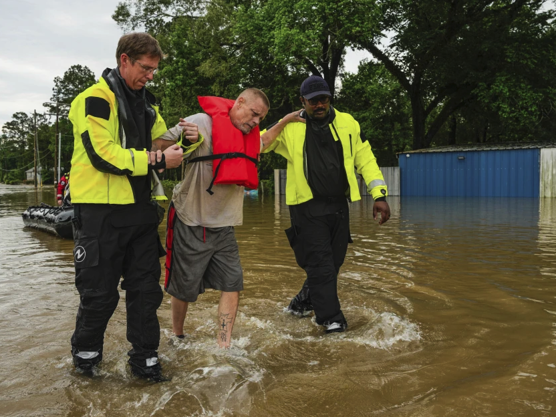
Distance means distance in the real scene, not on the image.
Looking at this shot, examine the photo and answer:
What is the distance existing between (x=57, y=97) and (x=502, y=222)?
75788 mm

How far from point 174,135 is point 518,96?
84.9 ft

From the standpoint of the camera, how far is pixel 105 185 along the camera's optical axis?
3.15 metres

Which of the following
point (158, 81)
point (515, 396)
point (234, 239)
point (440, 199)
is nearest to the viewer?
point (515, 396)

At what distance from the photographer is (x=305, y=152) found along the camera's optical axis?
443 cm

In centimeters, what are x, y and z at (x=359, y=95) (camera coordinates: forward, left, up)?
(3763, -595, 823)

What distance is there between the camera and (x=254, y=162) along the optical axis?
3.91 m

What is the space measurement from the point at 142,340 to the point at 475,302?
324 centimetres

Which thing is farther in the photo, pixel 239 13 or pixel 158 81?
pixel 158 81

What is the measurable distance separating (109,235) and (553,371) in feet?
9.45

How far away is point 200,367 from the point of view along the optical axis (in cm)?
340

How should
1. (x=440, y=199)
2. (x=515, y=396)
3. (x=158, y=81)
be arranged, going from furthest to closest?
(x=158, y=81)
(x=440, y=199)
(x=515, y=396)

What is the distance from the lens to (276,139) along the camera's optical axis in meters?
4.54

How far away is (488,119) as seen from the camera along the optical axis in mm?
32028

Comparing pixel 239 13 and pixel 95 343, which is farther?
pixel 239 13

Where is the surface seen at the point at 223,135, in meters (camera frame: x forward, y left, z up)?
(3.67, 0.38, 0.51)

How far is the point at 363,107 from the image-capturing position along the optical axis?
38442 mm

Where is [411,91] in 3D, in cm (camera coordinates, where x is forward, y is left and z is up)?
(3045, -785, 690)

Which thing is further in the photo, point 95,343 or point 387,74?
point 387,74

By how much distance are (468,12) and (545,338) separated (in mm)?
26986

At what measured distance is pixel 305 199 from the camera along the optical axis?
442cm

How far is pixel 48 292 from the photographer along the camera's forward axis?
5.72 m

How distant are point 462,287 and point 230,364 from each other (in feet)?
10.7
